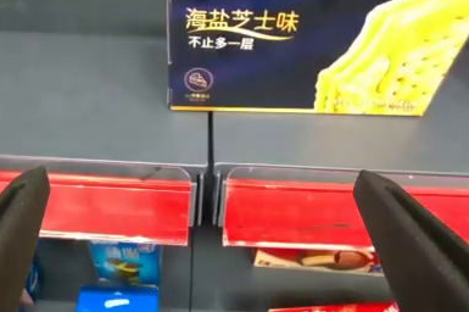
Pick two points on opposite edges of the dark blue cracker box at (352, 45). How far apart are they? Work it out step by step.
Actual span ≈ 16.4 cm
Opposite edges: (167, 45), (463, 45)
Span in pixels = 463 - 167 = 296 px
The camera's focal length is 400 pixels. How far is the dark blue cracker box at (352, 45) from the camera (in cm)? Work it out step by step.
Depth = focal length · actual span / span in pixels = 400 · 16.4 / 296 = 22.2 cm
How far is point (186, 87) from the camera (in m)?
0.25
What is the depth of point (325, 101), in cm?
25.1
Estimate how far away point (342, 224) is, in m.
0.24
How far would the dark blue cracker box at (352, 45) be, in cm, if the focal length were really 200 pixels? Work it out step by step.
Depth = focal length · actual span / span in pixels = 200 · 16.4 / 296 = 11.1 cm
